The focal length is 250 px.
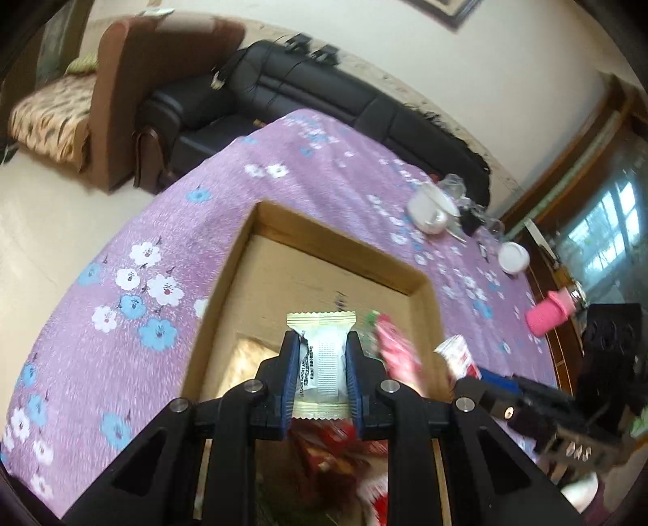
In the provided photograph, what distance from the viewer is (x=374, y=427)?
6.4cm

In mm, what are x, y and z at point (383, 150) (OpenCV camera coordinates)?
(159, -316, 569)

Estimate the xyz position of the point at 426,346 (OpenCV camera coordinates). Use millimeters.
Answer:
(106, 73, 229)

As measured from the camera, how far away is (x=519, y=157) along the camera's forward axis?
1.265 metres

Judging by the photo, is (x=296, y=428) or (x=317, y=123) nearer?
(x=296, y=428)

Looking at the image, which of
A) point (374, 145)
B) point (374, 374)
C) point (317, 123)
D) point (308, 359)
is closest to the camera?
point (374, 374)

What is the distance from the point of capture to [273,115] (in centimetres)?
112.1

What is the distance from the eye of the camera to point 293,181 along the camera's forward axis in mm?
292

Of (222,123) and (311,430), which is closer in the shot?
(311,430)

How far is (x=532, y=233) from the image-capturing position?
1.073 metres

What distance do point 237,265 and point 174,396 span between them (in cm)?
11.0

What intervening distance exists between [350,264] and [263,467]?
0.195 meters

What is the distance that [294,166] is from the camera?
0.316 metres

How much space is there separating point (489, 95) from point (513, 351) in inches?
65.19

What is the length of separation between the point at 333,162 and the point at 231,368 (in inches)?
14.11

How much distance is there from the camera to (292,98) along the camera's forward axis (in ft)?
3.621

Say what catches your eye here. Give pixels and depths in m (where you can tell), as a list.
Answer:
- open cardboard box (344, 239): 0.230 m
- purple flowered cloth (120, 259): 0.139 m
- white snack packet (325, 361): 0.111 m
- pink bottle (551, 313)
- black sofa (325, 93): 1.087 m
- white bowl (429, 208): 0.364 m

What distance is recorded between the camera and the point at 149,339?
12.5 cm
